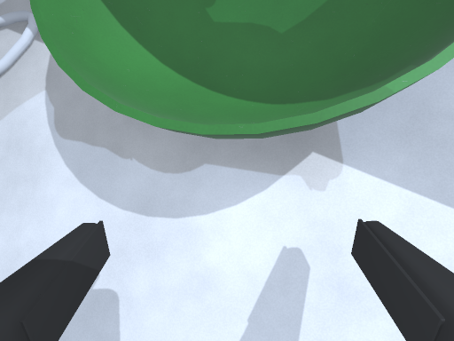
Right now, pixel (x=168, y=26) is 12.5 centimetres from the gripper tips.
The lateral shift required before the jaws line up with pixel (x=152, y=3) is 4.3 centimetres to the left.
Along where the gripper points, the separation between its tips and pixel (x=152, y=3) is 9.7 centimetres.
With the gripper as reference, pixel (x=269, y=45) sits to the right.
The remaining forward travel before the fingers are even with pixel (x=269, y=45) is 7.8 centimetres.
